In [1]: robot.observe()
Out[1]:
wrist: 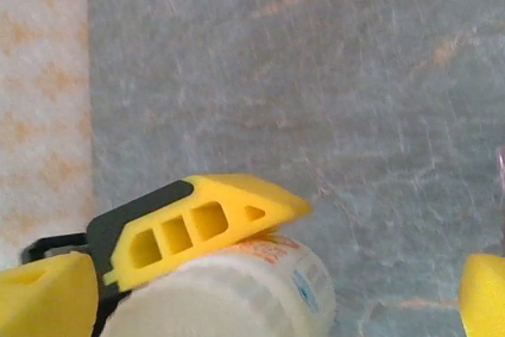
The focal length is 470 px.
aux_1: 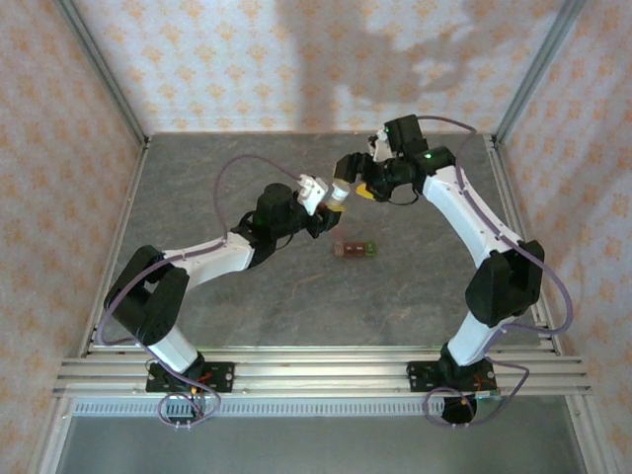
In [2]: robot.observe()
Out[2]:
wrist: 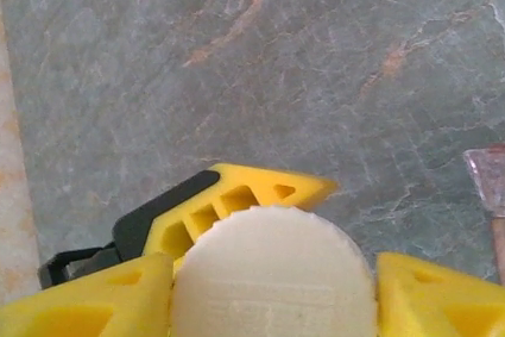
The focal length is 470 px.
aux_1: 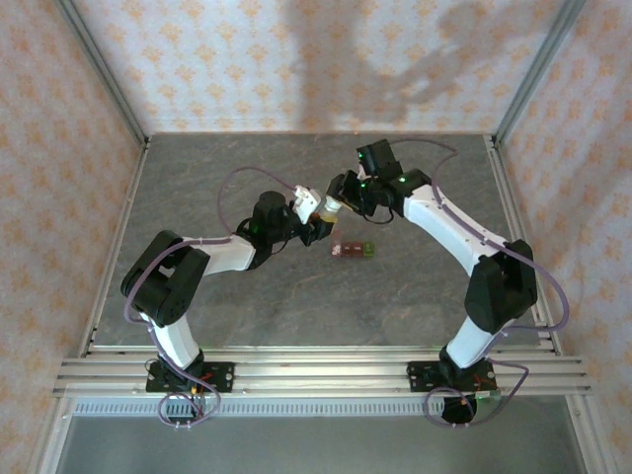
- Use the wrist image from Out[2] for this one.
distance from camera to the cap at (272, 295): 0.09 m.
